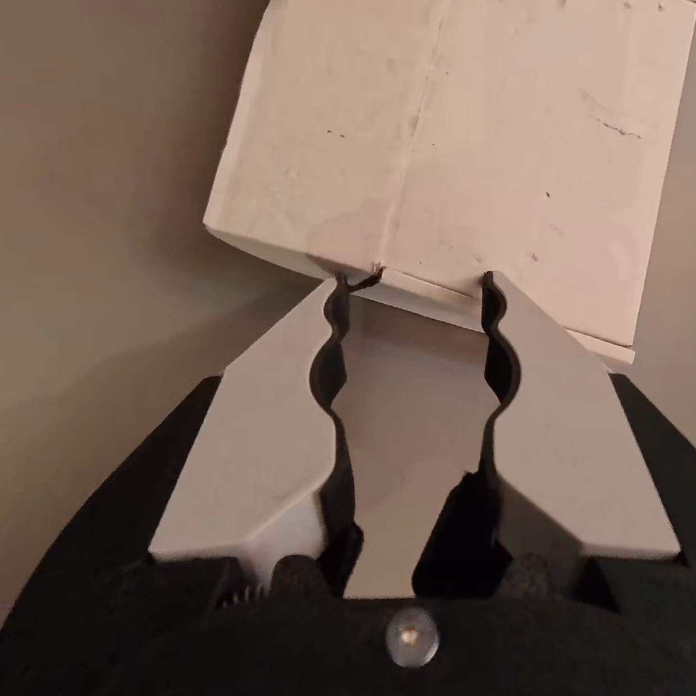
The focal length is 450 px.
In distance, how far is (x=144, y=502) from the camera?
74mm

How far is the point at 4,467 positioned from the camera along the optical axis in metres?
0.170

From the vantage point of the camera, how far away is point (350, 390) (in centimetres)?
19.2

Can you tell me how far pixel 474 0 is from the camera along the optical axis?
14.0cm

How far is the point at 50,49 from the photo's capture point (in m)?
0.166

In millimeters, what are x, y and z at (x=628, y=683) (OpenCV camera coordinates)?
(29, 34, 44)

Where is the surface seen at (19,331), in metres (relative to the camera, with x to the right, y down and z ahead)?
(-0.104, -0.007, 0.169)

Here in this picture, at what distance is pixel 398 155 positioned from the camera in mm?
138

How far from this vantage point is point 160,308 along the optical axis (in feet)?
0.579

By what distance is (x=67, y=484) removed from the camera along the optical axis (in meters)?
0.174

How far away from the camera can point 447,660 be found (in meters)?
0.049

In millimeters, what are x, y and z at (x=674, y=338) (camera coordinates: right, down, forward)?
(183, -6, 225)
